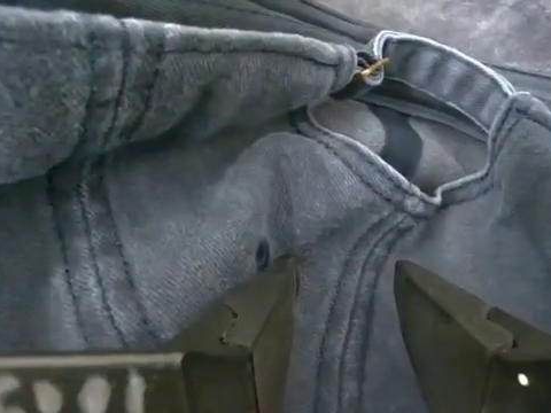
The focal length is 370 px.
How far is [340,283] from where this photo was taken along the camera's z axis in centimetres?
11.1

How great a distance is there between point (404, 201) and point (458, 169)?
0.030 metres

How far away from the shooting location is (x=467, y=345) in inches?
2.51

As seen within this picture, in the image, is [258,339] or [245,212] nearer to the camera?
[258,339]

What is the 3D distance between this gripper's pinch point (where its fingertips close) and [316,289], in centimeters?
1.0

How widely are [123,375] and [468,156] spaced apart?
0.137 m

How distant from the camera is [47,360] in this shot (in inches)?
1.43

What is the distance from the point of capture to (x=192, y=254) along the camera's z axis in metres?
0.102

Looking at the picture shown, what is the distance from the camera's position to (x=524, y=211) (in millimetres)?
126

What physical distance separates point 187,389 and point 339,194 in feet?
0.298

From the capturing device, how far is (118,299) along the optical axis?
0.097 m

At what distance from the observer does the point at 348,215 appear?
118 mm

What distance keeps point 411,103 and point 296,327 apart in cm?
9.6

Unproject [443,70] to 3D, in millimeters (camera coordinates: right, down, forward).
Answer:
(64, -52, 135)

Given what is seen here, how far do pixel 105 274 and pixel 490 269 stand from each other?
119 millimetres

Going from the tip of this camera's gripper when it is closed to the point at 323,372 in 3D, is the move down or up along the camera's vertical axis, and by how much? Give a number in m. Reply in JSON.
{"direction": "down", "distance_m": 0.026}

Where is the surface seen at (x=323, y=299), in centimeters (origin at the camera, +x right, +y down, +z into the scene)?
(1.4, 2.7, 10.8)

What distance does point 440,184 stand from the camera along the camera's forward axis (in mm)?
129

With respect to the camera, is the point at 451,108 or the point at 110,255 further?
the point at 451,108

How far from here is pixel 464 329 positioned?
6.5cm

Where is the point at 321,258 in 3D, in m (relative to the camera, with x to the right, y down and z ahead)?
(0.014, 0.016, 0.113)

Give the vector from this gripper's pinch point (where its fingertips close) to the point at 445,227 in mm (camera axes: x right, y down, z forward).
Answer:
(39, -12, 18)

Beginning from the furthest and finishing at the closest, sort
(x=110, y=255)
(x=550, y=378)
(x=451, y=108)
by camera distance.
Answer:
1. (x=451, y=108)
2. (x=110, y=255)
3. (x=550, y=378)

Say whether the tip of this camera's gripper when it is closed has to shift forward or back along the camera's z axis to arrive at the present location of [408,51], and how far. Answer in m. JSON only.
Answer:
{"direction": "forward", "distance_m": 0.027}

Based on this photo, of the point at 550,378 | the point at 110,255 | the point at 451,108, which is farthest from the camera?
the point at 451,108

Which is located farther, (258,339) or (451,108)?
(451,108)

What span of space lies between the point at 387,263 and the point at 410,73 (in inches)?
2.95
